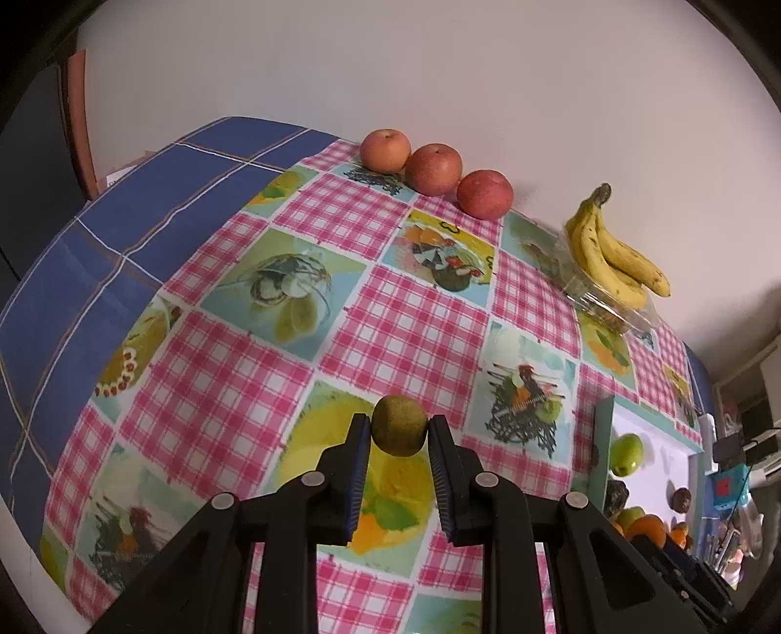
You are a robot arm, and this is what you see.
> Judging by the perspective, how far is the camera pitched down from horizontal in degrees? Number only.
54
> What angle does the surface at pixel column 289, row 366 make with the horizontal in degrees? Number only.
0
